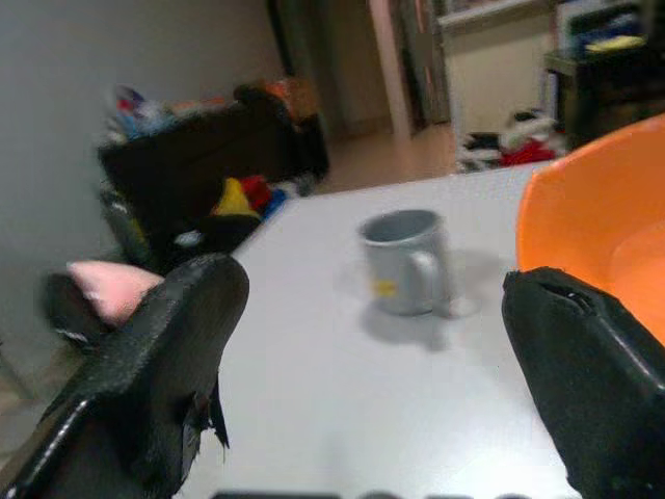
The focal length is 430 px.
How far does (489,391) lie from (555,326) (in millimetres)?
253

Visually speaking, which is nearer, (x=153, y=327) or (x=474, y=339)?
(x=153, y=327)

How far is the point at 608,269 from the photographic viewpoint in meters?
0.267

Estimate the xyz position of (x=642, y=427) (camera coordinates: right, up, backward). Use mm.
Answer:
(44, -25, -62)

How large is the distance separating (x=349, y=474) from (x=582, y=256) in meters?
0.203

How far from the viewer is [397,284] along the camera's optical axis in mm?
402

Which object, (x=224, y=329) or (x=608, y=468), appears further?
(x=224, y=329)

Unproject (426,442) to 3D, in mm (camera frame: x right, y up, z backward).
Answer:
(58, -126, -282)

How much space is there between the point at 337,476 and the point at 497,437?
10.6cm

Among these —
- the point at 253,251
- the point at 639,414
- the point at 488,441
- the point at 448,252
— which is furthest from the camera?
the point at 253,251

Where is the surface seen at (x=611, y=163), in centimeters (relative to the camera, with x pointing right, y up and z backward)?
(17.7, 5.7, -27.5)

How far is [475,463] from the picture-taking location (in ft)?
0.854

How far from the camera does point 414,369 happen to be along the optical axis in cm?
34.7

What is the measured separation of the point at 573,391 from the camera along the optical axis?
75mm

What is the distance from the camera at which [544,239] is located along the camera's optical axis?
260 mm

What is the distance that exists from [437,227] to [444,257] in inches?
1.22

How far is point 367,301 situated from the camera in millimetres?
449

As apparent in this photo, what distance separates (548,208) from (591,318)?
221 mm

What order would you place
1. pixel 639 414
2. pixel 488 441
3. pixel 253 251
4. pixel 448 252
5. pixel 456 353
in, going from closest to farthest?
pixel 639 414 < pixel 488 441 < pixel 456 353 < pixel 448 252 < pixel 253 251

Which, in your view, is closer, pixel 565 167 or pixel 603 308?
pixel 603 308

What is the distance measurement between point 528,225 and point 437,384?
141 millimetres

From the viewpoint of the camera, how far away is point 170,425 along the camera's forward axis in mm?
67

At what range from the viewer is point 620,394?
6.4cm
